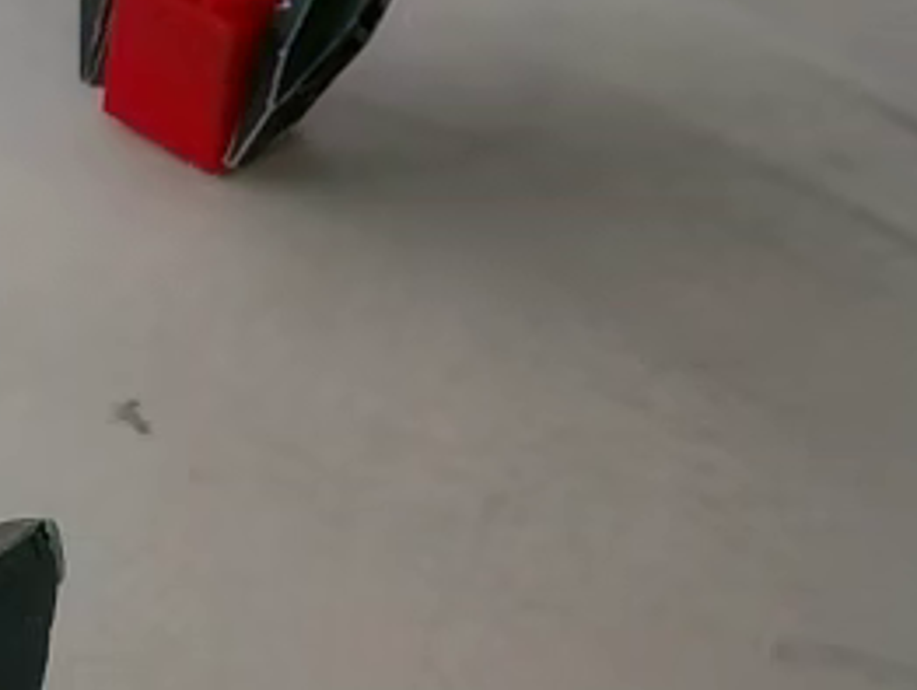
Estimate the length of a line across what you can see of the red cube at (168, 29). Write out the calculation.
Actual size ≈ 3.3 cm
Edges: (114, 11), (260, 61)
Apparent size = √((260 - 114)² + (61 - 11)²) = 154 px
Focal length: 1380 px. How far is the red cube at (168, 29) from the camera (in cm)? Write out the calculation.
Distance from the camera = focal length × actual size / apparent size = 1380 × 3.3 / 154 = 29.6 cm
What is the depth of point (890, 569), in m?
0.26
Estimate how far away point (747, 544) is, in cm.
25.4
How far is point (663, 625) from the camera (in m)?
0.24
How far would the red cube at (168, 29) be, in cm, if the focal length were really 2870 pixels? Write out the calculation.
Distance from the camera = focal length × actual size / apparent size = 2870 × 3.3 / 154 = 61.5 cm
